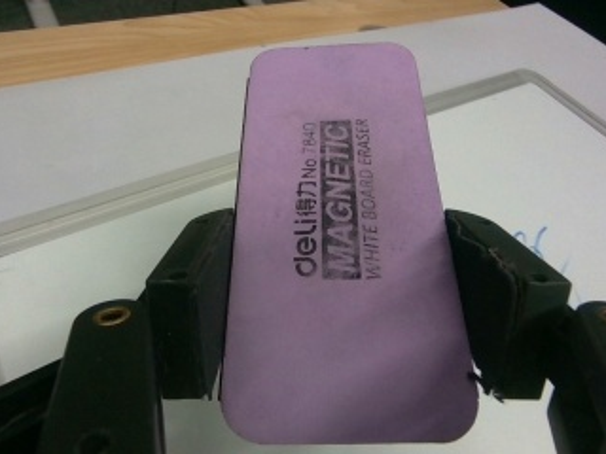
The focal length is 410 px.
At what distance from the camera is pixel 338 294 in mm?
87

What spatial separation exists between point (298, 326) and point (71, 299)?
0.421 feet

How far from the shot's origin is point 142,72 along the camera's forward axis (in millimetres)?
284

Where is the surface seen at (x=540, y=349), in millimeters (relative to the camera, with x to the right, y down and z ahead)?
(41, 21, 70)

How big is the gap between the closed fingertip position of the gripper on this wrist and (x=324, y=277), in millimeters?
25

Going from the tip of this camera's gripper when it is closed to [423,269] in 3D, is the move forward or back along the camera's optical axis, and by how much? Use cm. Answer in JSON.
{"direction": "back", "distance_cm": 2.5}

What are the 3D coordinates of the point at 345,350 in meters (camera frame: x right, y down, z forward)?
(0.008, 0.025, 0.082)

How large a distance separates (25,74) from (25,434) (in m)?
0.302

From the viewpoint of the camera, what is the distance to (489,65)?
1.254 ft

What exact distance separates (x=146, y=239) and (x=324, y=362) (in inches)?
5.43

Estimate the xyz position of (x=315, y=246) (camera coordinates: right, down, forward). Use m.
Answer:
(0.003, 0.004, 0.091)

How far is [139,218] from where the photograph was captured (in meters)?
0.199

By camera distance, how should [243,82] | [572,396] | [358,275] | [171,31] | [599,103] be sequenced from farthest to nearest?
[599,103] > [171,31] > [243,82] > [358,275] > [572,396]

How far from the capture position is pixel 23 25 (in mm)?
1311

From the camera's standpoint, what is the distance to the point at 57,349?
157mm

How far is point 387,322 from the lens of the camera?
84 mm

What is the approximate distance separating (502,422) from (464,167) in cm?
15.9

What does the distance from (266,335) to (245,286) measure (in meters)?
0.012

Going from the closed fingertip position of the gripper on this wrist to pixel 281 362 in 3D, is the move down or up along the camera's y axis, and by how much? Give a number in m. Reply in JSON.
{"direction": "down", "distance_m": 0.019}

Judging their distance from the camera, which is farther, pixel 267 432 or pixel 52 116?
pixel 52 116

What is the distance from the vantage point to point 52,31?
324 millimetres

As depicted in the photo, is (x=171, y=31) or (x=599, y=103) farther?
(x=599, y=103)

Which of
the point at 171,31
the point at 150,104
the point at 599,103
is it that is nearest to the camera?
the point at 150,104

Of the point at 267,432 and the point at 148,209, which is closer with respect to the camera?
the point at 267,432

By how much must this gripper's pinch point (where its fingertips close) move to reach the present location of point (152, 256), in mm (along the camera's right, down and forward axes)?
(-78, 6, 75)

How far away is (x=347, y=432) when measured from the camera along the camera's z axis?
0.077m

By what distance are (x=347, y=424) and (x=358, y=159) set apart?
5.8 centimetres
